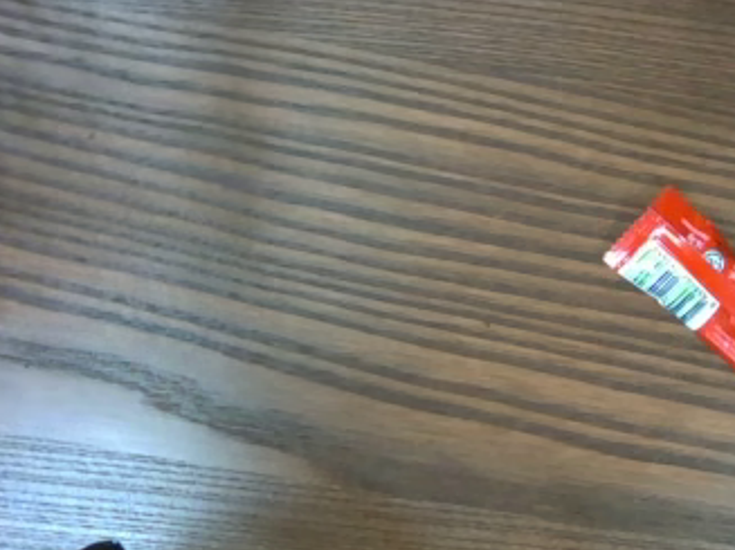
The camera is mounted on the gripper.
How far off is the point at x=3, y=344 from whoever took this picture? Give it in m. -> 0.280 m.
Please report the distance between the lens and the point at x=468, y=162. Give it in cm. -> 24.6 cm.
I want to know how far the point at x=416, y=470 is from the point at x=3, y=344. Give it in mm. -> 153 mm.
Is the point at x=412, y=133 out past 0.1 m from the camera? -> Yes.
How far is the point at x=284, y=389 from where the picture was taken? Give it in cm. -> 26.3 cm.
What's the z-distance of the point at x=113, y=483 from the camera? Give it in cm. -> 27.6 cm.
